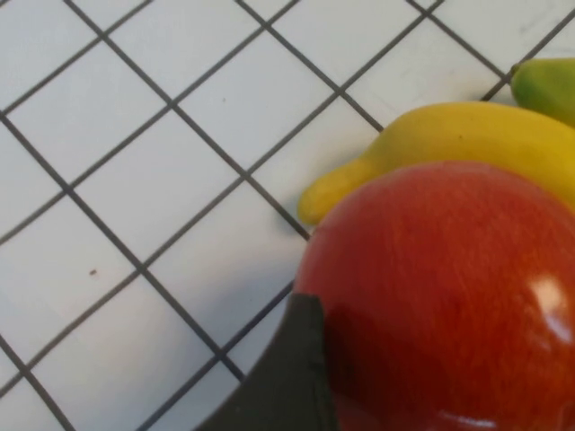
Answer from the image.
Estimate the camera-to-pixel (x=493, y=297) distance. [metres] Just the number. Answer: 0.090
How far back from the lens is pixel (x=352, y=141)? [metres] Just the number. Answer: 0.197
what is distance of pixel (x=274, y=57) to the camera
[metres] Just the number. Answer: 0.208
